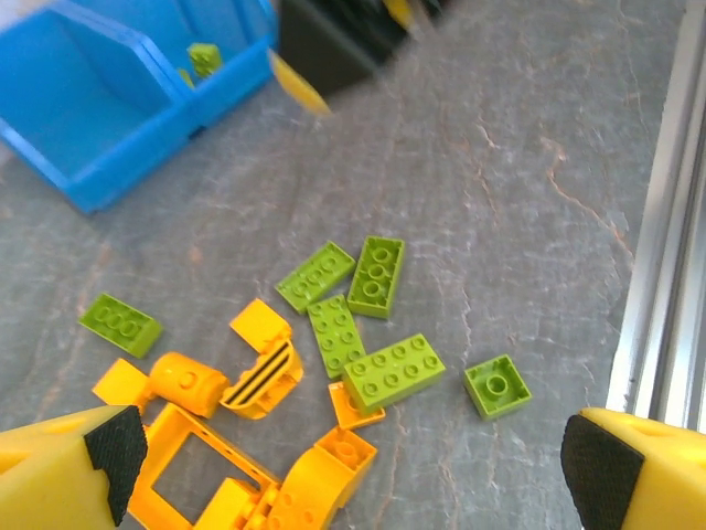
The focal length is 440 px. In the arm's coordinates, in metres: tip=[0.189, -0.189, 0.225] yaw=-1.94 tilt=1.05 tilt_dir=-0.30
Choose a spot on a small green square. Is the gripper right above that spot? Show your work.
Small green square: pixel (496, 387)
Where the gripper would land: (401, 513)
Offset right in the picture ~ 0.070 m
Offset up in the picture ~ 0.072 m
Picture right, in the arm's axes = (cos(yaw), sin(yaw)) = (cos(-1.94), sin(-1.94)) = (-0.361, -0.933)
Picture up, in the arm's axes = (-sin(yaw), cos(yaw)) = (0.933, -0.361)
Move = offset right * picture right + offset up * picture up = 0.070 * (-0.361, -0.933) + 0.072 * (0.933, -0.361) = (0.042, -0.091) m
New position = tip + move = (0.189, -0.189) + (0.042, -0.091) = (0.231, -0.280) m
Length of the move = sqrt(0.042**2 + (-0.091)**2) = 0.100 m
Lined up (within 0.02 m)? 0.100 >= 0.02, so no
